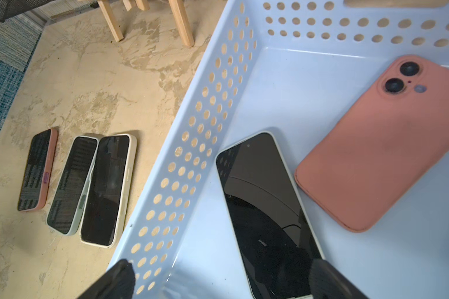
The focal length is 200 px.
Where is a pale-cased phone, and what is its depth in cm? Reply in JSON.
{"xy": [269, 218], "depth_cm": 19.3}
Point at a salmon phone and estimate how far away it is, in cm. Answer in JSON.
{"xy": [393, 145], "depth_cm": 16.9}
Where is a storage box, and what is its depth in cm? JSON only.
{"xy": [202, 123], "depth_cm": 20.0}
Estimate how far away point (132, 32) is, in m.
0.393
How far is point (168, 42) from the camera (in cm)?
34.3
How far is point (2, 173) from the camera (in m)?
0.458
